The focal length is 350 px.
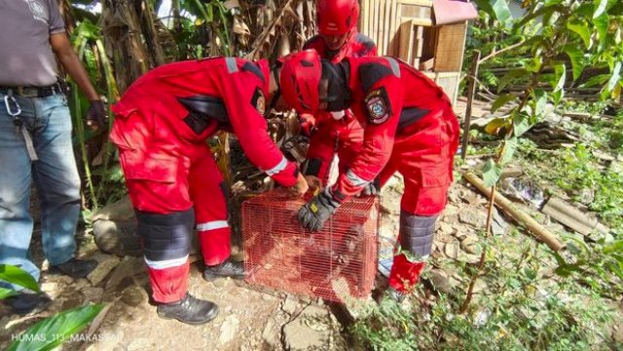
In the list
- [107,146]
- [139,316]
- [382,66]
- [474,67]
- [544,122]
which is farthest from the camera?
[544,122]

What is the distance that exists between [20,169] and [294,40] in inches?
87.9

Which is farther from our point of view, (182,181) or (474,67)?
(474,67)

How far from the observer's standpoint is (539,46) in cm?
167

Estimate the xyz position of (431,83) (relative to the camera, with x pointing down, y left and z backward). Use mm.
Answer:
(-549, -718, -2094)

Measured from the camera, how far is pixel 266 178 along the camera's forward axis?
338 centimetres

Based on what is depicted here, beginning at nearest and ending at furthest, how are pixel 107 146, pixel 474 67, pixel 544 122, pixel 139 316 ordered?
pixel 139 316, pixel 107 146, pixel 474 67, pixel 544 122

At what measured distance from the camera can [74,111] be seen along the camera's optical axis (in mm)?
2801

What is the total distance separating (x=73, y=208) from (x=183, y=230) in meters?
0.98

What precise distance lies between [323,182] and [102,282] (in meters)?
1.77

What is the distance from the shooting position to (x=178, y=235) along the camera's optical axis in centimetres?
205

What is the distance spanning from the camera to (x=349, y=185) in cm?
200

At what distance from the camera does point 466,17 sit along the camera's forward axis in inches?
186

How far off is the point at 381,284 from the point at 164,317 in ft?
4.79

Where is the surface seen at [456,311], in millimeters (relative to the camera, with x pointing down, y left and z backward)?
(832, -885, -2148)

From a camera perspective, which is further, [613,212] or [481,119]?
[481,119]

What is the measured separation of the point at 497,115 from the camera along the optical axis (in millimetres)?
5883

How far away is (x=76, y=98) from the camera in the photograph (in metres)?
2.70

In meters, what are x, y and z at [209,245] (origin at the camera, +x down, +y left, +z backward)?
(0.49, 0.71, -2.46)

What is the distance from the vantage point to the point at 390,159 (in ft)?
7.72

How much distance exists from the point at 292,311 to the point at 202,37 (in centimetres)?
267

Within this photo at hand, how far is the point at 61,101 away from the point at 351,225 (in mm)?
2000

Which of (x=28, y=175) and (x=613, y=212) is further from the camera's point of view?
(x=613, y=212)
